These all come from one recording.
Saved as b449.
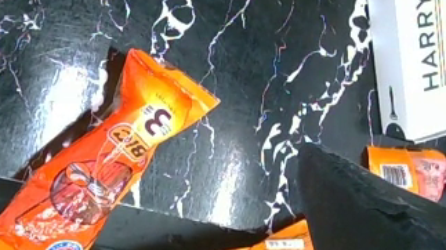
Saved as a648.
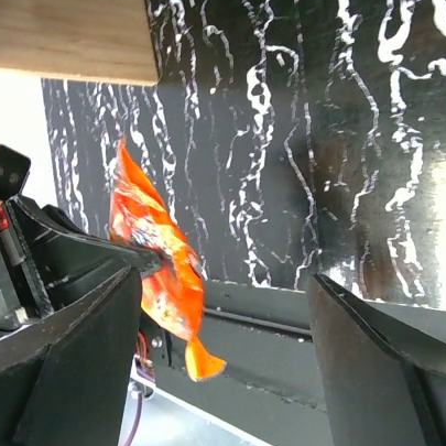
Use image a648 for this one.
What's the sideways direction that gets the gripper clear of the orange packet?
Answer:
right
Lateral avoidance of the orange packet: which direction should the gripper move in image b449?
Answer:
right
